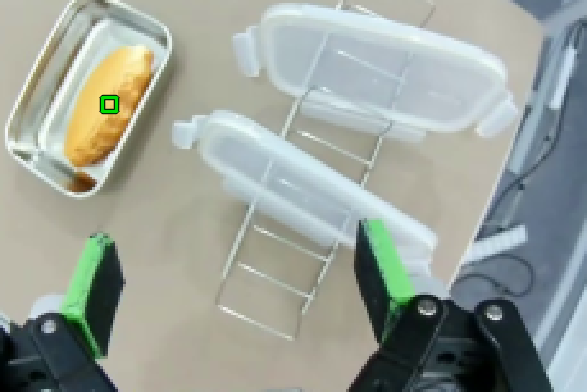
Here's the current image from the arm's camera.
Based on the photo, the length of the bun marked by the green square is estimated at 14.2 centimeters.
